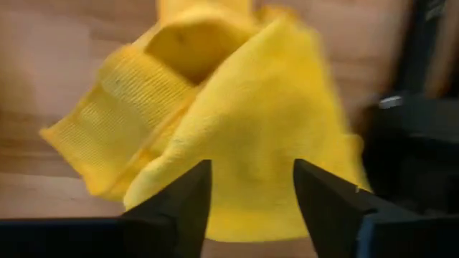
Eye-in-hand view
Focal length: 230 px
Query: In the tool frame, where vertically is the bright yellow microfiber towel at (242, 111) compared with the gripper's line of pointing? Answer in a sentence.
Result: I'd say 2.2 centimeters up.
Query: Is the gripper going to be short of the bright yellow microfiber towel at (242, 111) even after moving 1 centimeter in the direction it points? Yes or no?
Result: yes
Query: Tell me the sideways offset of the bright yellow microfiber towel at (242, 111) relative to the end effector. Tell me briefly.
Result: Should be 0.6 centimeters to the left.
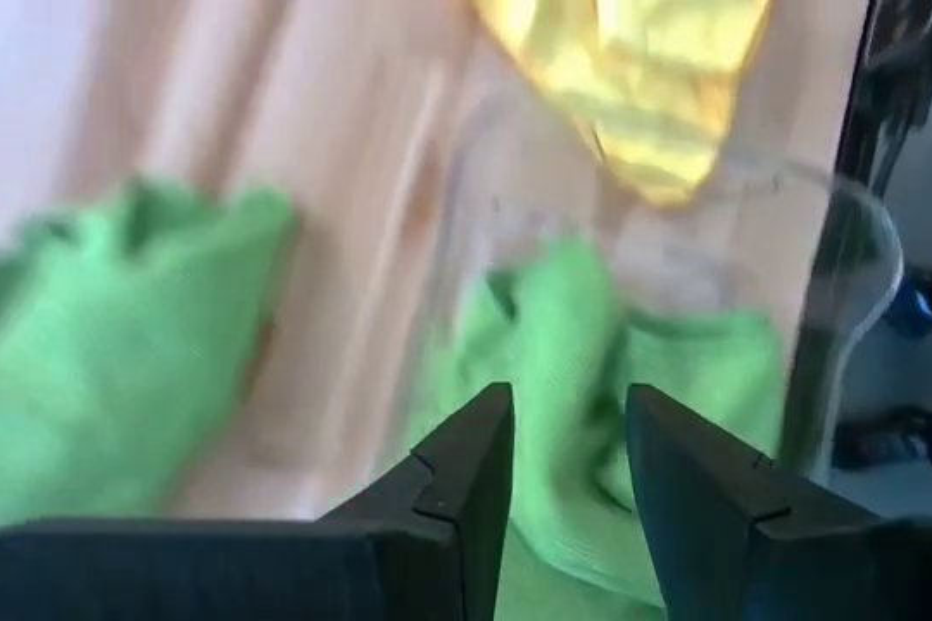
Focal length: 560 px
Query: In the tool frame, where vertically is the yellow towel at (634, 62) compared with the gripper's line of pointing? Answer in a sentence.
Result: I'd say 8.2 centimeters up.
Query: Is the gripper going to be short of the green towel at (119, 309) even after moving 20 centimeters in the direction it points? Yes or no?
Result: no
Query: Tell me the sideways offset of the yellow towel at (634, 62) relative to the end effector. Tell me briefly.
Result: Should be 4.9 centimeters to the right.
